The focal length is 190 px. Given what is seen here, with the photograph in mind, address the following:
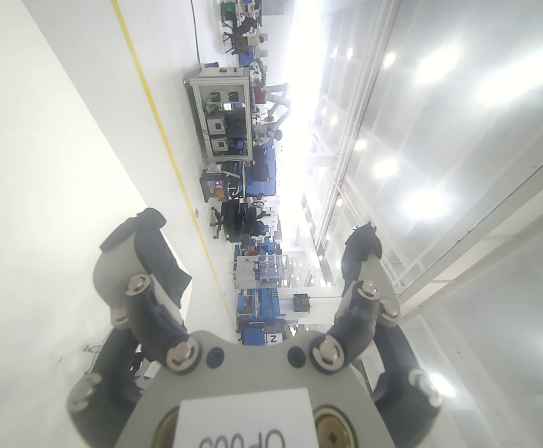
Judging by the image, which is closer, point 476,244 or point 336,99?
point 476,244

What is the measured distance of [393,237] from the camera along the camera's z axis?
534.5 cm

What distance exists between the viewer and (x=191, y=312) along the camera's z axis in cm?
267.6

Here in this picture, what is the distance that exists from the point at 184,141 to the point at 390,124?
202.34 inches

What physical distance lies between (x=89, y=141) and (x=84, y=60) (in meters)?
1.42

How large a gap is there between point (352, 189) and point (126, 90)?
21.480ft

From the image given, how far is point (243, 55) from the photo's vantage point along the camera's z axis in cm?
445.0

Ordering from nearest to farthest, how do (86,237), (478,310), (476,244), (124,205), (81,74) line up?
(86,237) → (124,205) → (81,74) → (476,244) → (478,310)

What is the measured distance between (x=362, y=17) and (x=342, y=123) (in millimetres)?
2474

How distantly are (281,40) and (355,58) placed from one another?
7.246 ft

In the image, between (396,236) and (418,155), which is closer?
(418,155)

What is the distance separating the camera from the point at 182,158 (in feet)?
8.29

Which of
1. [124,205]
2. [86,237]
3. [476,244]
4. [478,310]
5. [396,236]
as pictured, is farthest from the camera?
[396,236]

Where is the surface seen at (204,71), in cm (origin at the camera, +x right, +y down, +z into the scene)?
(-88.2, -235.6, 295.1)

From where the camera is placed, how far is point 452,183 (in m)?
3.73

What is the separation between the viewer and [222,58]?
4.66 metres

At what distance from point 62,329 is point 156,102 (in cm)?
230.1

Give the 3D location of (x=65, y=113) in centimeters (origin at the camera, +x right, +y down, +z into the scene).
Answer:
(-34.3, -19.1, 33.1)

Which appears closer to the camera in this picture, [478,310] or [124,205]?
[124,205]

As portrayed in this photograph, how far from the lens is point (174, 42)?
7.801 feet

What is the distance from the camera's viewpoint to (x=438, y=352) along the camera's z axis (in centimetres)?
447.2

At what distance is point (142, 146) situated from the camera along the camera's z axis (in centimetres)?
173.0

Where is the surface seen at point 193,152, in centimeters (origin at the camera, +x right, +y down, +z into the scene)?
(-104.5, -107.6, 292.0)
